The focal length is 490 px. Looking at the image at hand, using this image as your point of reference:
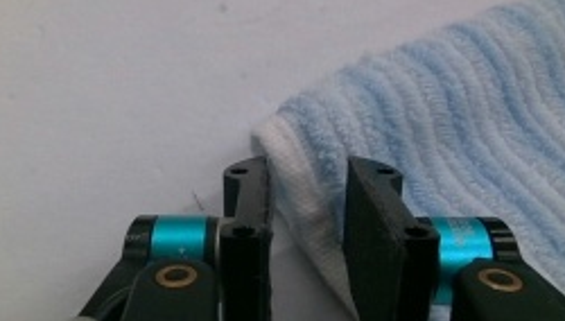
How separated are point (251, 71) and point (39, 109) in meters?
0.060

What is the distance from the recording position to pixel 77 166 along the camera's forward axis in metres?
0.120

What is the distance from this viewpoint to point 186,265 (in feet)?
0.225

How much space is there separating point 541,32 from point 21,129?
0.454ft

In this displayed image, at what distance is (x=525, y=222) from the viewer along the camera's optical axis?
106mm

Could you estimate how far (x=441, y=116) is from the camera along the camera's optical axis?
11.4 centimetres

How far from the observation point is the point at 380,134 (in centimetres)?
10.5

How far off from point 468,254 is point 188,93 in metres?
0.089

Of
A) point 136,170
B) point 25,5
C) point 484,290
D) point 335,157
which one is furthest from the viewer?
point 25,5

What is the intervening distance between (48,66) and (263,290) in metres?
0.101

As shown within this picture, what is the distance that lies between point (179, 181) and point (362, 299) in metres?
0.054

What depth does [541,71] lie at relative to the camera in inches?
5.26

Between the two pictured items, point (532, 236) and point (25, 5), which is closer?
point (532, 236)

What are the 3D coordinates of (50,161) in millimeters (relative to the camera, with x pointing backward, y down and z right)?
(-120, 0, -58)

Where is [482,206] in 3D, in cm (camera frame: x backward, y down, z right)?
(-10.8, 1.0, 4.3)

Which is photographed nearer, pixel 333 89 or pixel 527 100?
pixel 333 89

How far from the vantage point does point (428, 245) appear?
0.232 feet

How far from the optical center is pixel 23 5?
15.1cm

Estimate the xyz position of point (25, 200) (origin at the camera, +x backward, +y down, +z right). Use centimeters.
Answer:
(-11.3, 0.9, -6.1)

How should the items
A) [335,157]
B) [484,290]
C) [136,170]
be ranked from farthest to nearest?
[136,170]
[335,157]
[484,290]

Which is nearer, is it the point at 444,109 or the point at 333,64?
the point at 444,109

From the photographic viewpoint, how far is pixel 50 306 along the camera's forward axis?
100 millimetres

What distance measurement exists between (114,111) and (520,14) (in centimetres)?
11.1
